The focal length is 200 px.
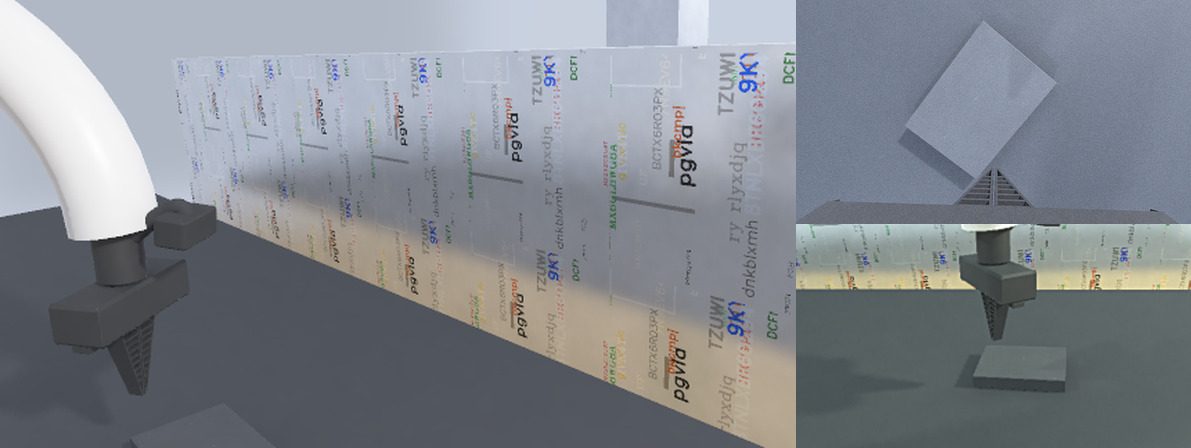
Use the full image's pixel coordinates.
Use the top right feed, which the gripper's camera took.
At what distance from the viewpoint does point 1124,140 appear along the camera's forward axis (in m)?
0.227

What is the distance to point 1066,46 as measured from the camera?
0.211 metres

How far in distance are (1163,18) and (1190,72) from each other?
66 millimetres

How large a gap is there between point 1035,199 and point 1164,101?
0.606 feet

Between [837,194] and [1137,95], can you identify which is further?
[837,194]

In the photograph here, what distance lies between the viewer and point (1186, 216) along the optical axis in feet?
0.790

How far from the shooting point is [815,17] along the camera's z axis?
20.9 cm

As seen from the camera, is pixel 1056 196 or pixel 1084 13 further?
pixel 1056 196

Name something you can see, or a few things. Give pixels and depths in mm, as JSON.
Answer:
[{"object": "box", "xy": [980, 101], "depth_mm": 200}]

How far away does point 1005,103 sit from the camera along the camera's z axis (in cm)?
20.0

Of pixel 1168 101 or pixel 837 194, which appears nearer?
pixel 1168 101

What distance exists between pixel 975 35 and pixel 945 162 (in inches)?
5.74

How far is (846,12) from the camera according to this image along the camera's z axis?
0.682 ft

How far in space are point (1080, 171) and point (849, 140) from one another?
27.4cm

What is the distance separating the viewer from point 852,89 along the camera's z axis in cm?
22.0

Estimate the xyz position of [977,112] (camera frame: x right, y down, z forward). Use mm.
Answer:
(-17, 0, 202)

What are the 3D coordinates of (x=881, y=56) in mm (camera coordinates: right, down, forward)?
(-122, -61, 214)

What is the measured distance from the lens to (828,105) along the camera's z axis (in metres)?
0.223
